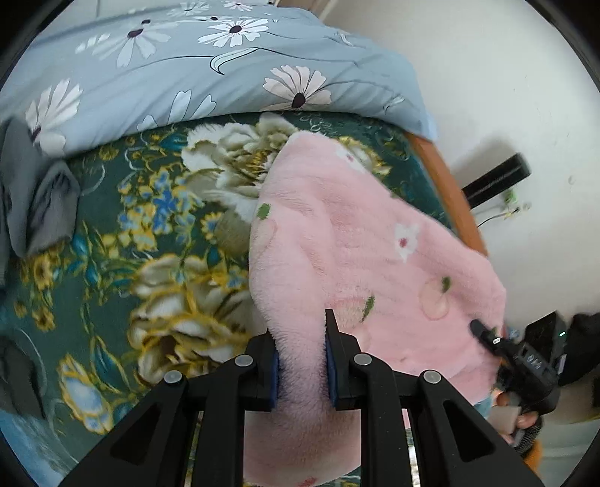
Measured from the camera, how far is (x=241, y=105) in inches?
10.94

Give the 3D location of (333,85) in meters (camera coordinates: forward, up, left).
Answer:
(0.319, 0.300, -0.060)

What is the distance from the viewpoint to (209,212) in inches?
9.59

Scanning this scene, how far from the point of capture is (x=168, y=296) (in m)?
0.20

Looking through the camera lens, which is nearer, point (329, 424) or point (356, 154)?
point (329, 424)

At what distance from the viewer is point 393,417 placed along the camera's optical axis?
48 mm

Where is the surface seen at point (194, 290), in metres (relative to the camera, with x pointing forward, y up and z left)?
(0.212, -0.035, 0.106)

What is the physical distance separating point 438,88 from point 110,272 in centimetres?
155.8

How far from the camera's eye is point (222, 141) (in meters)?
0.28

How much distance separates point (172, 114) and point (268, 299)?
0.956ft

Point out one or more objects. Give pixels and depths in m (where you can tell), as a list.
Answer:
- dark green floral blanket [123,232]: 0.197 m
- light blue daisy quilt [209,67]: 0.232 m
- pink fleece garment [360,239]

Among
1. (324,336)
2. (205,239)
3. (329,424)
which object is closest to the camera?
(329,424)

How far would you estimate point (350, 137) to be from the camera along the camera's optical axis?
1.269ft

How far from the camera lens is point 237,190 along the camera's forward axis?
26.5cm

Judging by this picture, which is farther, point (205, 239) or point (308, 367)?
point (205, 239)

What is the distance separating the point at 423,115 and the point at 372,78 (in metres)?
0.20

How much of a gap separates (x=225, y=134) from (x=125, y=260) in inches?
8.53

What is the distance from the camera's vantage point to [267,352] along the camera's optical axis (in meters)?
0.09
